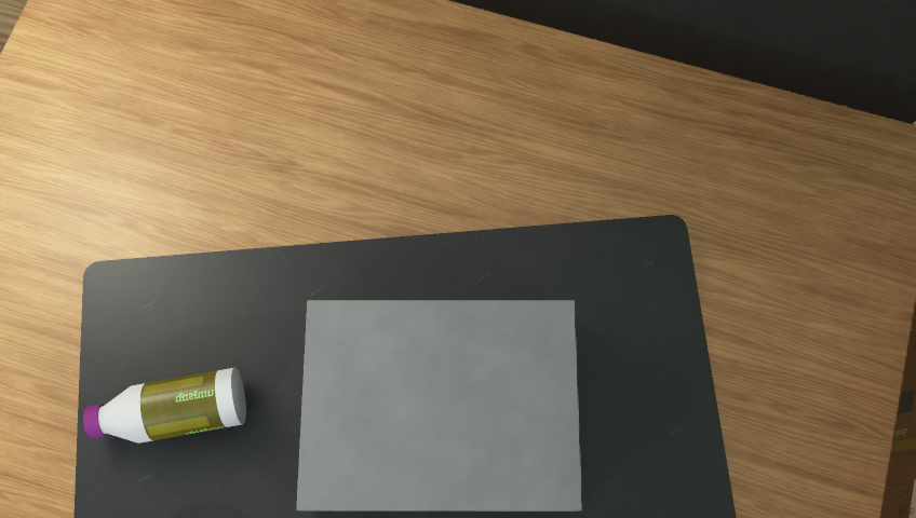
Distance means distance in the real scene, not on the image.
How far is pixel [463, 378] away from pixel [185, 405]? 26 centimetres.
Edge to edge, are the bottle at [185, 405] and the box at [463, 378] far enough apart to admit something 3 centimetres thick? Yes.
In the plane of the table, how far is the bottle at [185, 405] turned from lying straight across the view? 10 deg.
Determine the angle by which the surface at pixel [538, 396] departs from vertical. 90 deg.
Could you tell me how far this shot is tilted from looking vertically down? 16 deg.
